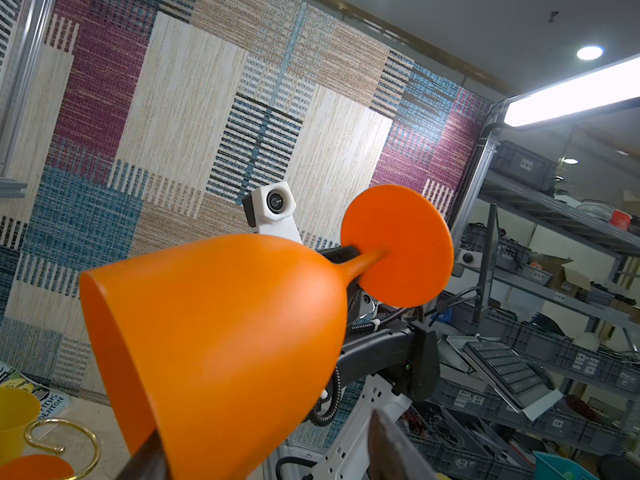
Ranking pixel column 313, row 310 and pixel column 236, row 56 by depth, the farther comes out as pixel column 236, row 56.
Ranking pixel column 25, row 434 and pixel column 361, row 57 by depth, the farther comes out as pixel column 361, row 57.
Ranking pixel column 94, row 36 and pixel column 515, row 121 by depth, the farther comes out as pixel column 515, row 121.
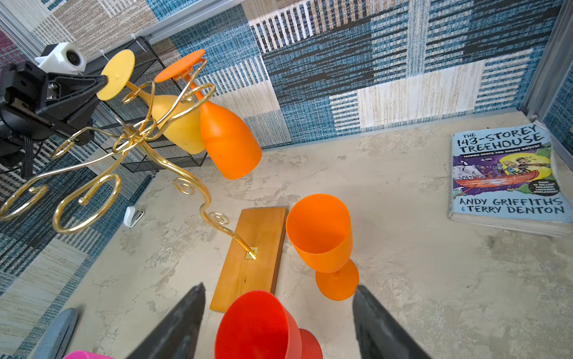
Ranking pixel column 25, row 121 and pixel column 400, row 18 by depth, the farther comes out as pixel column 400, row 18.
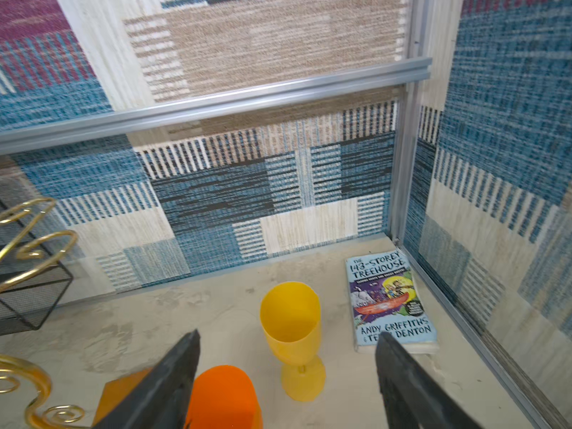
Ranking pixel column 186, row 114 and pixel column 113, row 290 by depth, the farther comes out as pixel column 113, row 290.
